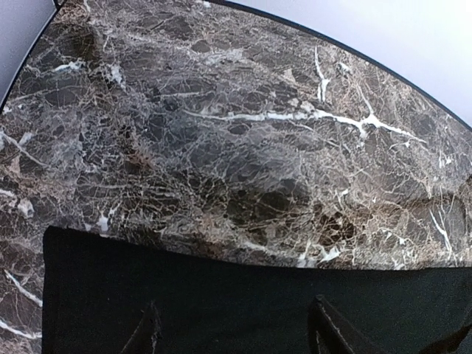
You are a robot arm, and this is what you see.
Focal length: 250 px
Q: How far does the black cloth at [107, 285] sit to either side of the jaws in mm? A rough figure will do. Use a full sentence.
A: The lateral move that lines the hand up with the black cloth is 87 millimetres left.
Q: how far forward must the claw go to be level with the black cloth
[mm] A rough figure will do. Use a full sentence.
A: Depth-wise, along the approach, the black cloth lies in front of the fingers by 44 millimetres.
